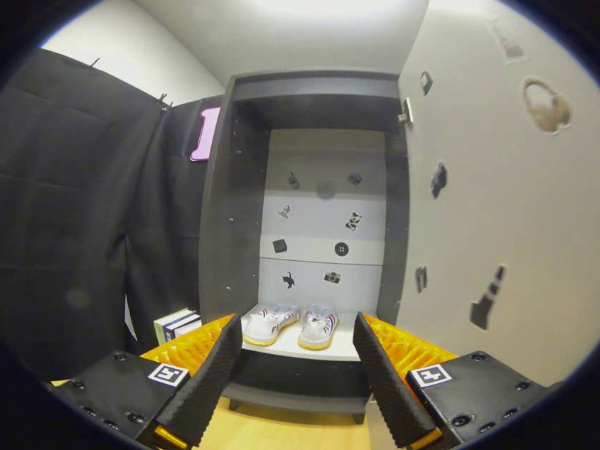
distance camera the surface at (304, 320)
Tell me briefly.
47.6 centimetres.
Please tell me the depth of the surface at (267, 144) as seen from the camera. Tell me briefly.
Close to 65.5 centimetres.
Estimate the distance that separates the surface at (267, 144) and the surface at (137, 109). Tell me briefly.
Around 94.4 centimetres.
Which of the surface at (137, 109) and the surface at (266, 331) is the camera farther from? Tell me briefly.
the surface at (137, 109)
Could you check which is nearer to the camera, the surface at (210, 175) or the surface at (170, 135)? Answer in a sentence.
I'd say the surface at (210, 175).
